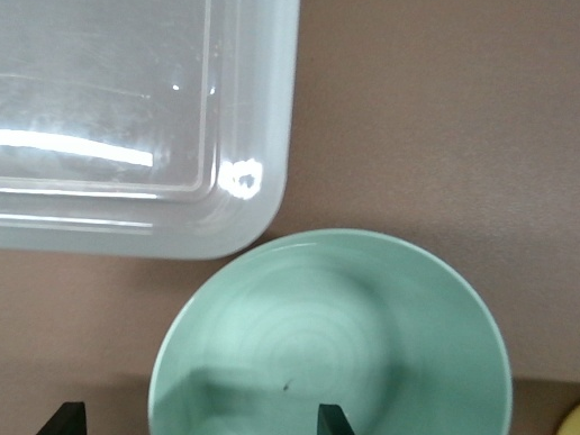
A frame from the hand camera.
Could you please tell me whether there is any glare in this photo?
Yes, bright reflections shine off the clear plastic at the upper left.
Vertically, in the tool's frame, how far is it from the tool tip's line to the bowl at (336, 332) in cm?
3.3 up
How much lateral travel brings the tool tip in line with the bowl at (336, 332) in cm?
5.6 right
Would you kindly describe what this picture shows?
A pale green round dish and a translucent plastic container or lid rest on a brown surface, with dark gripper tips at the bottom edge and a bit of something yellow in the lower right corner.
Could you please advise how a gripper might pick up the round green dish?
Gently pinch it by the rim.
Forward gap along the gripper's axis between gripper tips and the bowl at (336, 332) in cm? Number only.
2.4
